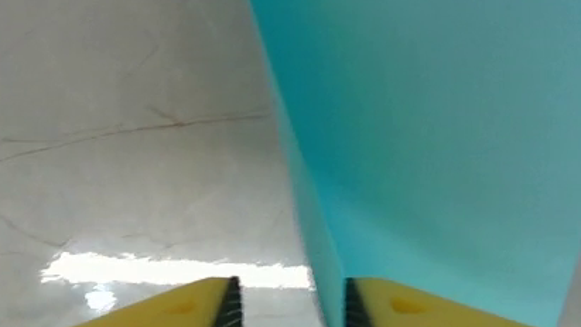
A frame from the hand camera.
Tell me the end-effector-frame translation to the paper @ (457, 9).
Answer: right by 0.037 meters, then up by 0.036 meters, then forward by 0.050 meters
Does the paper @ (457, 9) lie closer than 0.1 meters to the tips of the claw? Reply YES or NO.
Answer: YES
